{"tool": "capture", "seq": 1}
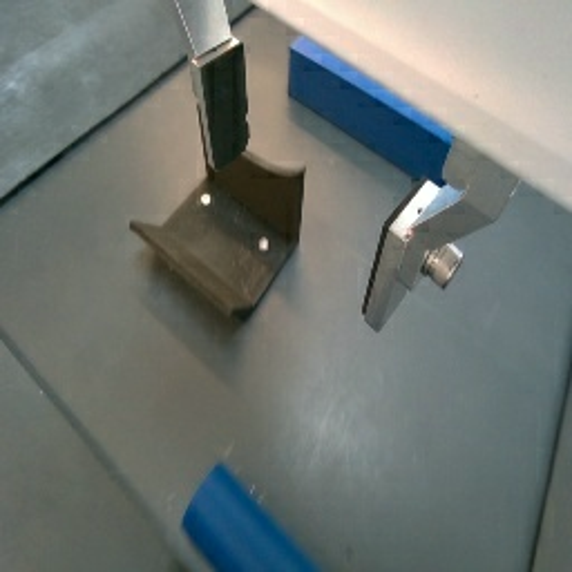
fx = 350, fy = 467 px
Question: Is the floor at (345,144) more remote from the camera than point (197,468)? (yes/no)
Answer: Yes.

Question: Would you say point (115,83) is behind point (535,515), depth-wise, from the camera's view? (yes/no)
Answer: Yes.

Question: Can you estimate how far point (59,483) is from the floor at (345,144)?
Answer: 37.5 centimeters.

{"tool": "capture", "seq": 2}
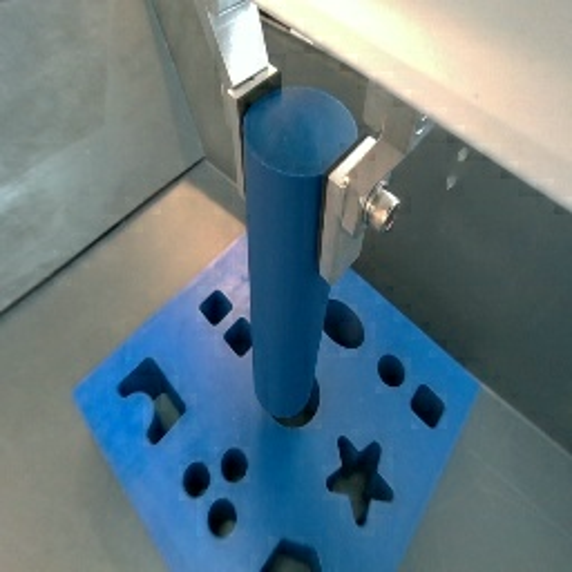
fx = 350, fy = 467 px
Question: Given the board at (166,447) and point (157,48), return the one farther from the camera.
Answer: Point (157,48).

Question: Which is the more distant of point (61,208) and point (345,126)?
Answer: Point (61,208).

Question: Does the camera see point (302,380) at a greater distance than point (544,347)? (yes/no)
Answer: No.

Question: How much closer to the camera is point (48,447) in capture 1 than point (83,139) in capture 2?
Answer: 15.6 centimeters.

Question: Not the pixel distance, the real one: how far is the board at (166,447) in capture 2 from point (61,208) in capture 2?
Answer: 25.8 centimeters.

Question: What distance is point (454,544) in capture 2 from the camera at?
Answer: 26.9 centimeters.

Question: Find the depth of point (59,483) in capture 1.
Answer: 22.8 centimeters.

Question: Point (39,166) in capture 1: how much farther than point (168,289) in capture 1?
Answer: 5.5 centimeters.

